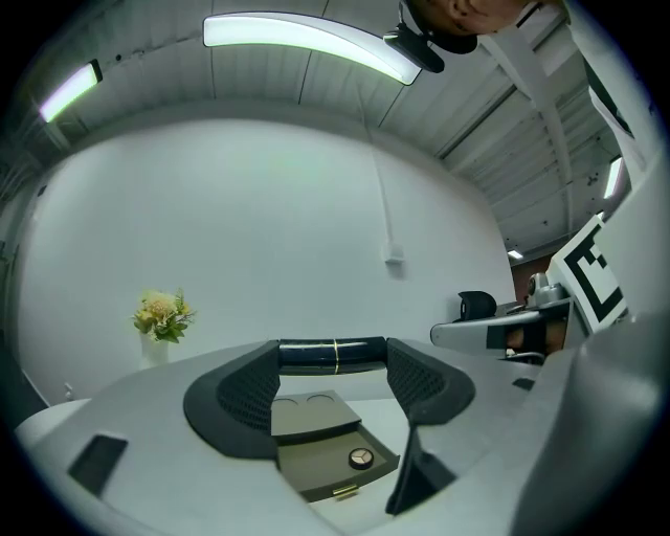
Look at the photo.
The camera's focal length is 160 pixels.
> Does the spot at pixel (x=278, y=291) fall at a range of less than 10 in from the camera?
Nope
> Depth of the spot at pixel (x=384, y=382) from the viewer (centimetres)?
It's roughly 54.8 cm from the lens.
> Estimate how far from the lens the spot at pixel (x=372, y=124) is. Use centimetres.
About 112.5 cm.
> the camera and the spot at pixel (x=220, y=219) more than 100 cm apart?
Nope
